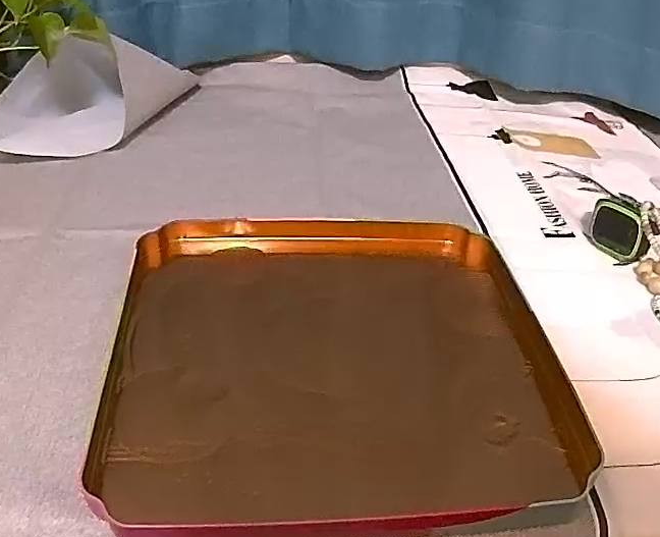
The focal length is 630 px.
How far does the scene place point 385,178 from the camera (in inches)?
22.21

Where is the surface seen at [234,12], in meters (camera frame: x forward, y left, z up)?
(0.757, 0.109, 0.333)

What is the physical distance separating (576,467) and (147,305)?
0.903ft

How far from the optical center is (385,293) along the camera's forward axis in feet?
1.36

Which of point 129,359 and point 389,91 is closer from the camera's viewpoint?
point 129,359

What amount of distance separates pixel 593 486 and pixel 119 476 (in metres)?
0.24

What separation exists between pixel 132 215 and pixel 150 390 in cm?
20.9

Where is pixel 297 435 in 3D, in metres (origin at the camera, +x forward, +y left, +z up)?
(0.307, 0.015, -0.083)

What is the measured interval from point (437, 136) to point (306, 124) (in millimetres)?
140

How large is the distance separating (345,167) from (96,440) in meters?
0.37

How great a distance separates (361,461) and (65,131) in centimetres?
50.2

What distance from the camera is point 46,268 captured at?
16.76 inches

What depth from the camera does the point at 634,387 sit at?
351 mm

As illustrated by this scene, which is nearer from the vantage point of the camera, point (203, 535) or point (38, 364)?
point (203, 535)

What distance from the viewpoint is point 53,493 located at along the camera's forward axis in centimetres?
26.4

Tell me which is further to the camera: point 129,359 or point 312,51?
point 312,51

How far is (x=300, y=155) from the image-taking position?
23.58 inches

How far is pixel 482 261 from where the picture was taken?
1.477 feet

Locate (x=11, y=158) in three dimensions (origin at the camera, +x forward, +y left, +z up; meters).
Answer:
(0.601, 0.330, 0.128)

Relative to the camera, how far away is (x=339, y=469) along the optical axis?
0.29 metres

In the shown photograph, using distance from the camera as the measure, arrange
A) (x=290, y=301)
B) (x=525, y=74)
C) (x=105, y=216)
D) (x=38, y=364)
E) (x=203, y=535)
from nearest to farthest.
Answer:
1. (x=203, y=535)
2. (x=38, y=364)
3. (x=290, y=301)
4. (x=105, y=216)
5. (x=525, y=74)

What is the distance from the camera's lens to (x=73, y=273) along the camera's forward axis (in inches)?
16.58

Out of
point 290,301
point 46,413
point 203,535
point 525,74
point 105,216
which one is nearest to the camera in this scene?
point 203,535
